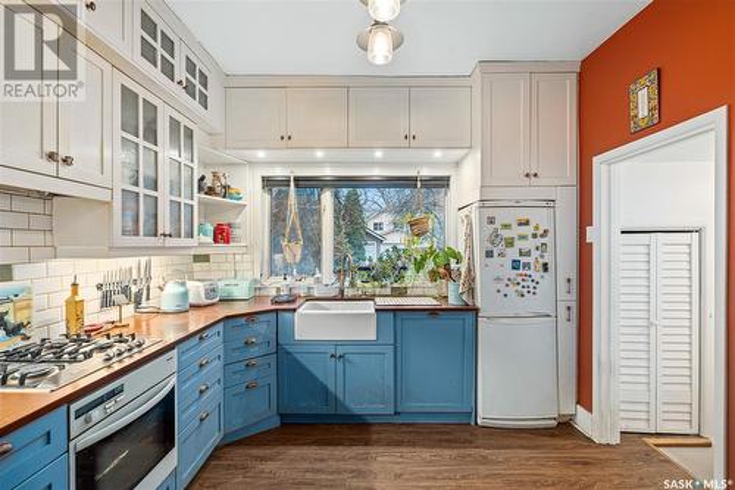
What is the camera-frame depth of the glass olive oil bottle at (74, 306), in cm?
197.0
